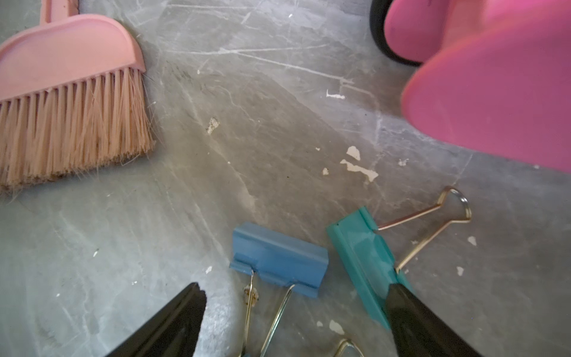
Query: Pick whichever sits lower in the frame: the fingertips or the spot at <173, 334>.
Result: the spot at <173, 334>
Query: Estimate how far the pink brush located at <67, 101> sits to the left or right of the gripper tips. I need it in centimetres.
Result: left: 15.3
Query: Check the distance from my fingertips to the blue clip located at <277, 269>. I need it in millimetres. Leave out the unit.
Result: 17
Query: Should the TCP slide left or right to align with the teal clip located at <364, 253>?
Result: right
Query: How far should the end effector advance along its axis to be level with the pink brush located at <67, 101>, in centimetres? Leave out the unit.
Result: 8.0
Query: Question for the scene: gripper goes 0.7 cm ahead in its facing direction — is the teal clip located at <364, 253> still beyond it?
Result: yes
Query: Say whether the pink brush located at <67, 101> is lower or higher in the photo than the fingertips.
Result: higher
